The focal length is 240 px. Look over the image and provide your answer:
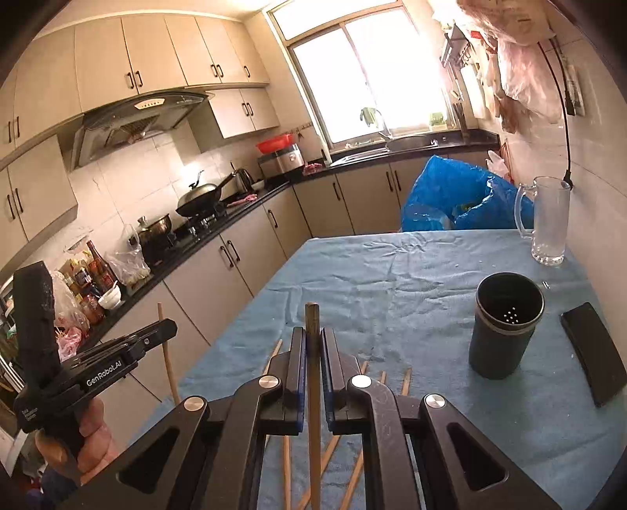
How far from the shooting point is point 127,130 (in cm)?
86.9

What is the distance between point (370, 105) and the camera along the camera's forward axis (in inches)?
63.71

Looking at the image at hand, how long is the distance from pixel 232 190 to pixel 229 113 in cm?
65.4

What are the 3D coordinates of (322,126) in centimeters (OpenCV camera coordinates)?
(12.5, -131.7, 190.9)

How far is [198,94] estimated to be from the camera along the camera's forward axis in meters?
1.028

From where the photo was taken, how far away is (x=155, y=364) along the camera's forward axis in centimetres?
83.0

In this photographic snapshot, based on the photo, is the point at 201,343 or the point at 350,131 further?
the point at 350,131

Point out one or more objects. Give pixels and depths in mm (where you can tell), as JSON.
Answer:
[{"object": "black phone", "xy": [594, 349]}, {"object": "glass mug", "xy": [547, 219]}, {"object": "blue towel", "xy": [392, 274], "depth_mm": 442}, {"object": "dark round utensil holder", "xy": [506, 325], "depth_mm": 158}]

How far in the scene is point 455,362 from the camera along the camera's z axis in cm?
24.5

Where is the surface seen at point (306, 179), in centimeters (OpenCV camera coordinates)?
(-1.7, -64.6, 160.8)

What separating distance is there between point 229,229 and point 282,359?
1.220 m

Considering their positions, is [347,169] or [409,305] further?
[347,169]

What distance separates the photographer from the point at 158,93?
81.8 cm

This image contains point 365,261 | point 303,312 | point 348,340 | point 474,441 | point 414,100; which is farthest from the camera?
point 414,100

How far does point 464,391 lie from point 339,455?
15.8cm

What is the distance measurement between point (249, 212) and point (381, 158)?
85.8 cm

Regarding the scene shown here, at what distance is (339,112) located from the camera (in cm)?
177.6

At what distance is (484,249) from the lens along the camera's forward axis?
0.391 m
